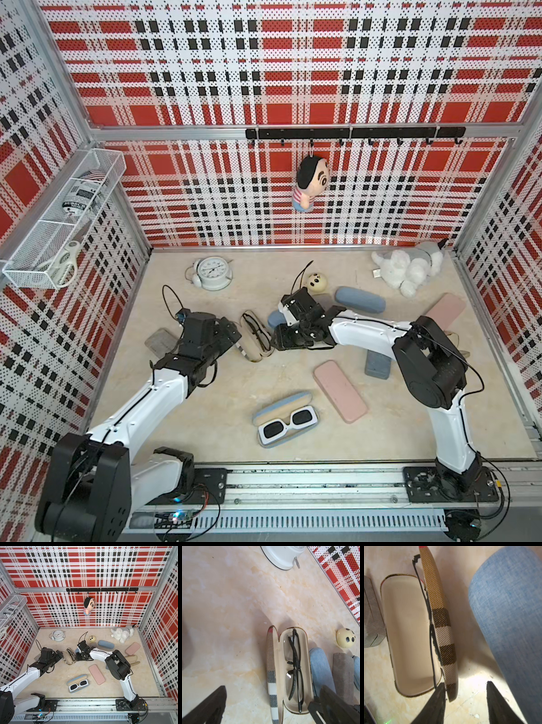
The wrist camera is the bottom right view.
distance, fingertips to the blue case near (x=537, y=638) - 7.3 centimeters
